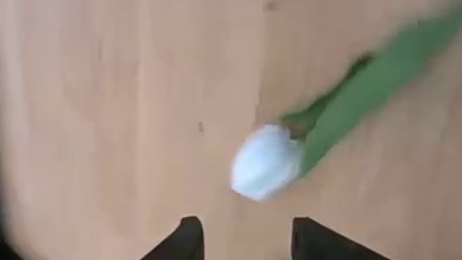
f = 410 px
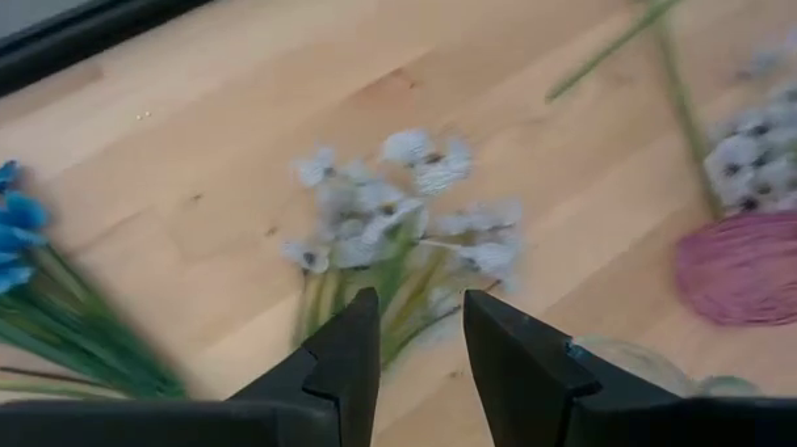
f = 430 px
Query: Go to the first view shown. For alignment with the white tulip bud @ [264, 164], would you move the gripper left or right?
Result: right
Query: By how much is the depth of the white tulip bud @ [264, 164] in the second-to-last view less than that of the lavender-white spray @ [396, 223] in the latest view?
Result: 0.038 meters
